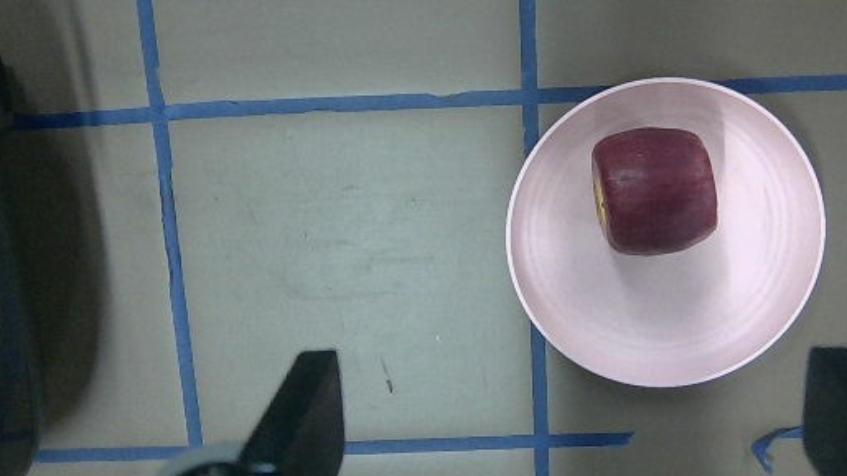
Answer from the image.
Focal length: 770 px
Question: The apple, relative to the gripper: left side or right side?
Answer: That's right.

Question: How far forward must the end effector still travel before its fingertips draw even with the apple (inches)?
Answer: 10 inches more.

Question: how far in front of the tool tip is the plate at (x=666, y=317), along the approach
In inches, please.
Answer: The plate is 13 inches ahead.

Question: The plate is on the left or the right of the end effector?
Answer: Going by the photo, right.

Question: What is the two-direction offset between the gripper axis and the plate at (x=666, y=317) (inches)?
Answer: You'd move 3 inches right and 5 inches down.

